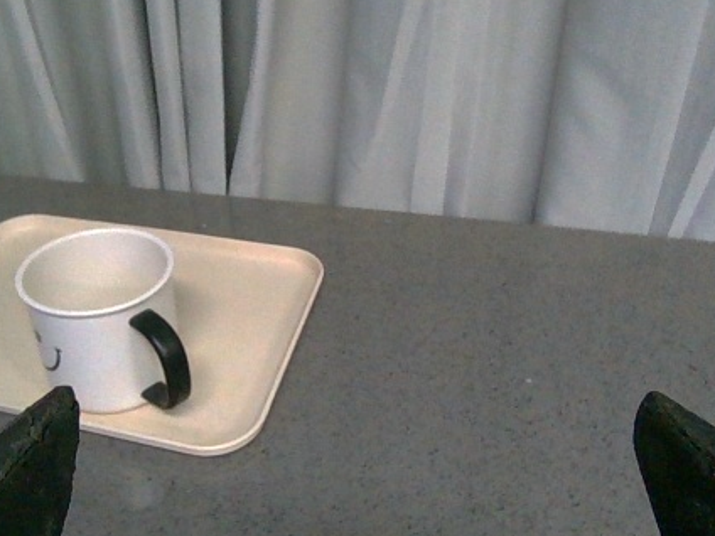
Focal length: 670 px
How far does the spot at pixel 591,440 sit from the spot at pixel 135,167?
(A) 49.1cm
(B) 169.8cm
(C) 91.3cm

A

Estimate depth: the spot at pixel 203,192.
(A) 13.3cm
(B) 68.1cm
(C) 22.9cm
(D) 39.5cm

B

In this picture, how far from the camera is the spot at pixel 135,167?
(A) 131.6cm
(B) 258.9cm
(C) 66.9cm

C

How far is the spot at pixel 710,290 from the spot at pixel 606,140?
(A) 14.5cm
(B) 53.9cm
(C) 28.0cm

A

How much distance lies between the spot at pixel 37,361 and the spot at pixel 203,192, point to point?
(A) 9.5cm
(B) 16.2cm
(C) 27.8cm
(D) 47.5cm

C

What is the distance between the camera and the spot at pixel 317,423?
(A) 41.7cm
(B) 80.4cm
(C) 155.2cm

A

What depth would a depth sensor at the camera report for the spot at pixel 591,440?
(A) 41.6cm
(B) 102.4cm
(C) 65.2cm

A

